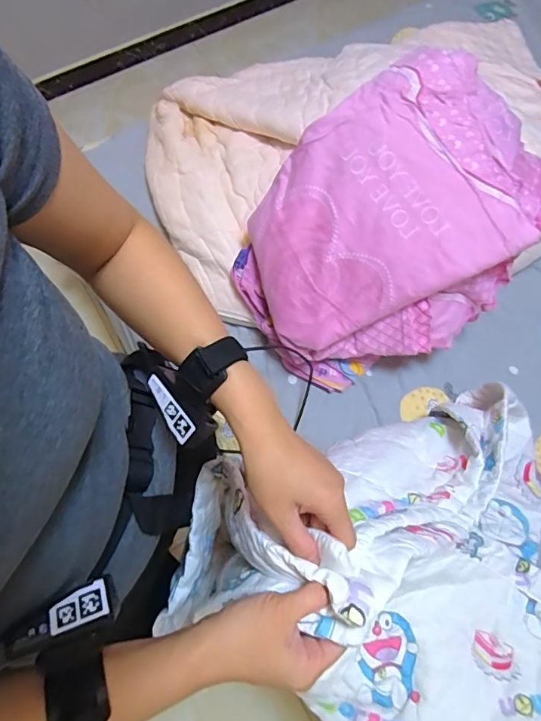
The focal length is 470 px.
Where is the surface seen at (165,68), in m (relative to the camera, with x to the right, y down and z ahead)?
(-0.475, -1.341, 2.040)

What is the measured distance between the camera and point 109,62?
206.6 cm

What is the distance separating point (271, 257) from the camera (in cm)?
76.1

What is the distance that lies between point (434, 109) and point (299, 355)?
0.421m

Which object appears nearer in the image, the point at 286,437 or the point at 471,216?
the point at 286,437

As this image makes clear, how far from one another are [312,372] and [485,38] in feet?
3.137

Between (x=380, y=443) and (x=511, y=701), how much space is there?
0.396 m

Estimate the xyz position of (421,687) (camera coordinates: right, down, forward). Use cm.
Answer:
(21.3, 45.2, 70.6)

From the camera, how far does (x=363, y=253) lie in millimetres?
704

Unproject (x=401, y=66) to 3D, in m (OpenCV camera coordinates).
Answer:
(0.198, -0.446, 0.671)

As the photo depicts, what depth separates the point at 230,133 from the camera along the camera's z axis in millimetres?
1004

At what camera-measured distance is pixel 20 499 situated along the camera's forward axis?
257 mm

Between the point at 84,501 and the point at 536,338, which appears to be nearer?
the point at 84,501

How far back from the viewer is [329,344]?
0.770m

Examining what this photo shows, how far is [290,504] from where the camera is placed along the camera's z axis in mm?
373

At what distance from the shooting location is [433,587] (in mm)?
743

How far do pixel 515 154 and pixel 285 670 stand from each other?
29.11 inches

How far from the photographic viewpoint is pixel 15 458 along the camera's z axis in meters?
0.248

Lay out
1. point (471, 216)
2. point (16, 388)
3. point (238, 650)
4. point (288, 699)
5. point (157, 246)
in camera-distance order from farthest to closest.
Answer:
1. point (288, 699)
2. point (471, 216)
3. point (157, 246)
4. point (238, 650)
5. point (16, 388)

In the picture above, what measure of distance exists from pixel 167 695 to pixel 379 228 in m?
0.591

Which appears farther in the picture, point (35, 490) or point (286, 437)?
point (286, 437)

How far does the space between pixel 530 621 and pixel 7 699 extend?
69.2 cm

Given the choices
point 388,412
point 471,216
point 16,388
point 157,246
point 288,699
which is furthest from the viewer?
point 288,699
